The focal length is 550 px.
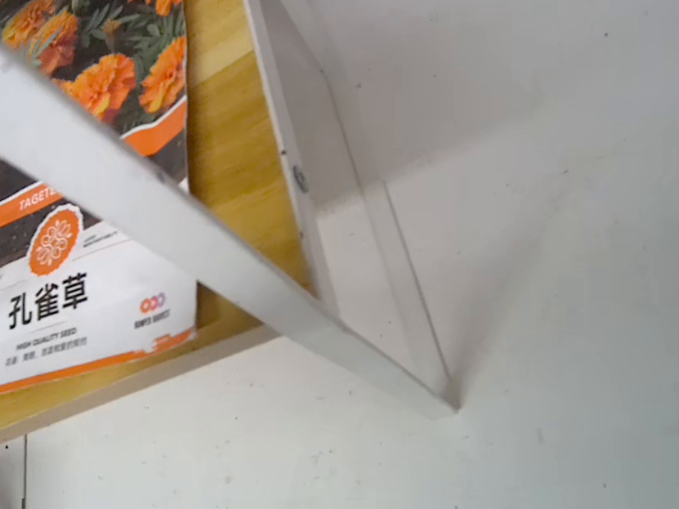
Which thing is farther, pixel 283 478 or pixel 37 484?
pixel 37 484

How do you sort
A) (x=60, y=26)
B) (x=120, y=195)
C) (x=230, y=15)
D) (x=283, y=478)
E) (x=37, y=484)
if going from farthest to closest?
(x=37, y=484) → (x=283, y=478) → (x=60, y=26) → (x=230, y=15) → (x=120, y=195)

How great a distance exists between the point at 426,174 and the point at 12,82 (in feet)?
0.899

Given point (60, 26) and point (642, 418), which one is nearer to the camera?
point (60, 26)

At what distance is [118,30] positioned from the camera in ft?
0.600

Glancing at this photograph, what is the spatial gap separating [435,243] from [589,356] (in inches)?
3.22

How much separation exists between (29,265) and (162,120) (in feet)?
0.202

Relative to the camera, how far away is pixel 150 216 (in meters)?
0.079

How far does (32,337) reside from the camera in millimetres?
149

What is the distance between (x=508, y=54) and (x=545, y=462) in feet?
0.640

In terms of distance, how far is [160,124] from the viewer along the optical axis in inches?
6.29

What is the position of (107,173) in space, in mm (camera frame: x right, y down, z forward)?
(-31, -10, 69)

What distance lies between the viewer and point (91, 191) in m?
0.071

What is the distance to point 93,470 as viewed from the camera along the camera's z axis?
1.043 feet

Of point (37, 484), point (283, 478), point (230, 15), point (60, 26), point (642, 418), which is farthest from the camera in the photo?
point (37, 484)

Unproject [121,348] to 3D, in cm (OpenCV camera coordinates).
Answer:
(-5.8, 2.3, 13.7)

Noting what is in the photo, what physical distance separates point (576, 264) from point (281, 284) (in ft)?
0.666

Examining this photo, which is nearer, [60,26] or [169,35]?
[169,35]

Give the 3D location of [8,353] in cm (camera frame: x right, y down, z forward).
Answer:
(-10.1, 2.8, 15.0)

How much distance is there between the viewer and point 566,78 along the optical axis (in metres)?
0.309

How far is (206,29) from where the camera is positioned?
0.562 ft

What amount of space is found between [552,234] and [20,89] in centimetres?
26.3

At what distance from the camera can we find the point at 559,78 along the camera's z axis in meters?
0.311
